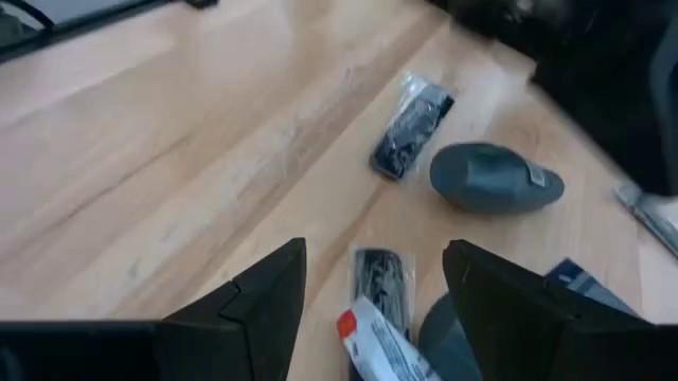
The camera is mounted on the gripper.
<question>Approaching the grey bottle near x=493, y=178 to sweep it over to the red-marked tube: come at it from the right or left, in camera terms?
(a) right
(b) left</question>
<answer>a</answer>
<question>If a box is put right beside the grey bottle near x=493, y=178 on its right-hand side in the picture, is it horizontally closer to the red-marked tube than the grey bottle near x=493, y=178 is?
(a) no
(b) yes</question>
<answer>a</answer>
<question>A laser rangefinder at the camera fires one pulse that strikes both the dark sachet near x=411, y=125 and the small sachet near x=379, y=277. Does the reflection off the dark sachet near x=411, y=125 come back earlier?
(a) no
(b) yes</question>
<answer>a</answer>
